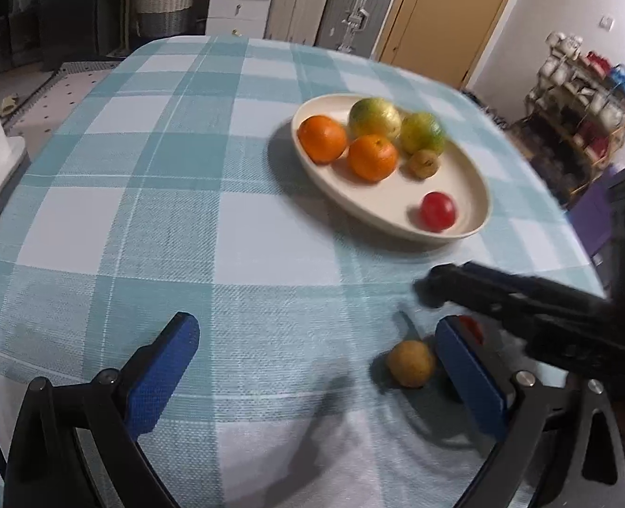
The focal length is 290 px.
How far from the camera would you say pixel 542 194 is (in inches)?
13.97

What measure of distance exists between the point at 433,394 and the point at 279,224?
0.147 meters

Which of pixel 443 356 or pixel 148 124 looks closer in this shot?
pixel 443 356

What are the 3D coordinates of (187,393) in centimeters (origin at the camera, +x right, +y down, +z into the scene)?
(-6.1, 6.9, 12.0)

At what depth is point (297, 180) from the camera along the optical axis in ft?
0.723

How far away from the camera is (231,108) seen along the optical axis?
26.1 centimetres

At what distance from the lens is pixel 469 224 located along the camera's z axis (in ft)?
0.731

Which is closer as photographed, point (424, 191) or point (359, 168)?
point (359, 168)

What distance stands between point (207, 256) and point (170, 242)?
0.085 feet

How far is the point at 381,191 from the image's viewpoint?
232mm

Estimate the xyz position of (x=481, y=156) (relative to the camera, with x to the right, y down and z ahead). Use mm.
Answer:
(244, -136, 349)

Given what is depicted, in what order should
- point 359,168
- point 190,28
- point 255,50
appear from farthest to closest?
point 190,28 > point 255,50 > point 359,168

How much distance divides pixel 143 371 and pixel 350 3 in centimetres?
174.0

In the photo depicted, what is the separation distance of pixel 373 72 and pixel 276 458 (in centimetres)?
54.7

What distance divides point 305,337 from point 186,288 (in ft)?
0.233

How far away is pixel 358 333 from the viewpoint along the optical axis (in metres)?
0.161

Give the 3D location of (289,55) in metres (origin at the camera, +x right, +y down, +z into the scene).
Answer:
(-0.040, -0.324, 0.392)

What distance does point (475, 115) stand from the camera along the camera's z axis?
1.519 ft

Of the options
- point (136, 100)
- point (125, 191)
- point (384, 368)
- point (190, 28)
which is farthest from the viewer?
point (190, 28)

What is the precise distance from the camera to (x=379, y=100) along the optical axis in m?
0.235

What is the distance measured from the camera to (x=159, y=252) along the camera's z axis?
0.518ft

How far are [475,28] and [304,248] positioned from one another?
8.649 feet
